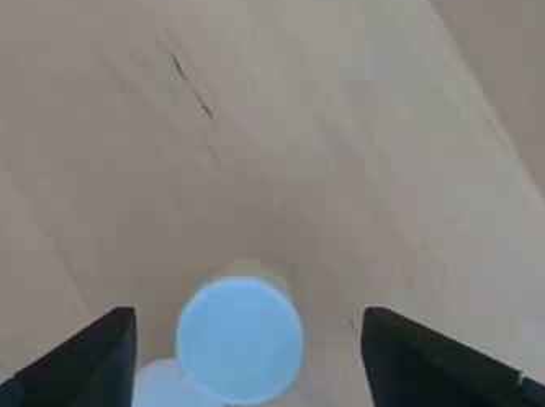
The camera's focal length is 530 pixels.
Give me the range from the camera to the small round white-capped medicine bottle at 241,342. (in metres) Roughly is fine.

about 0.11 meters

